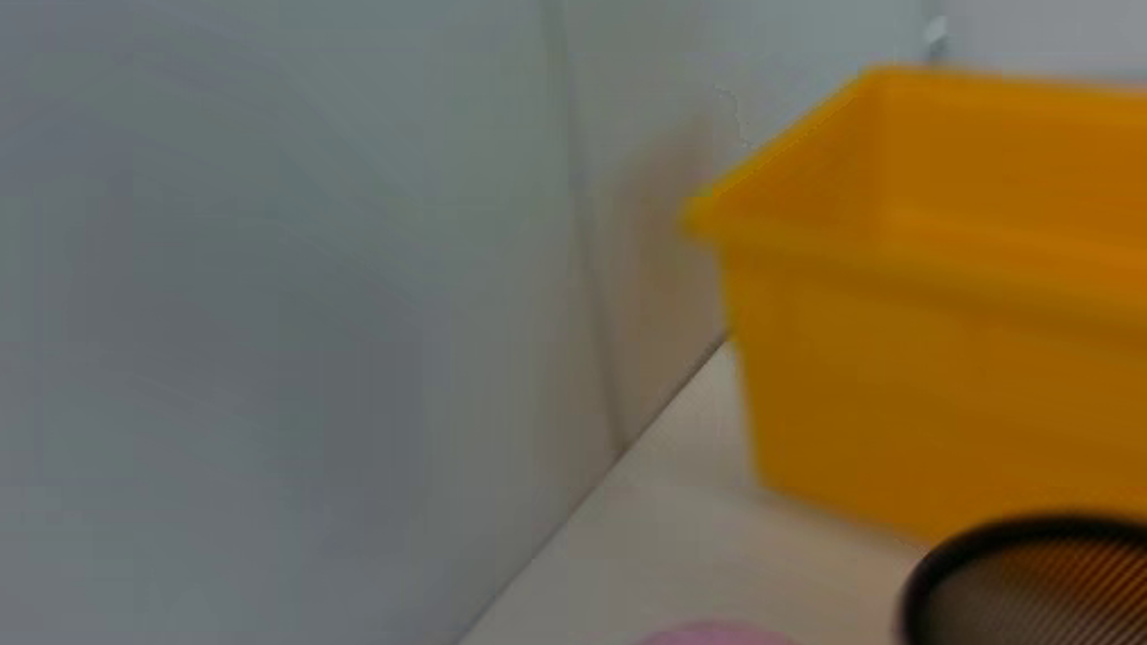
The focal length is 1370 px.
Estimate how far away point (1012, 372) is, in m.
0.40
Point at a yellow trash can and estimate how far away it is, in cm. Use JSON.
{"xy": [946, 317], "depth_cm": 40.6}
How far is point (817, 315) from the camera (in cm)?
43.8
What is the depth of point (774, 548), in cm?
47.2
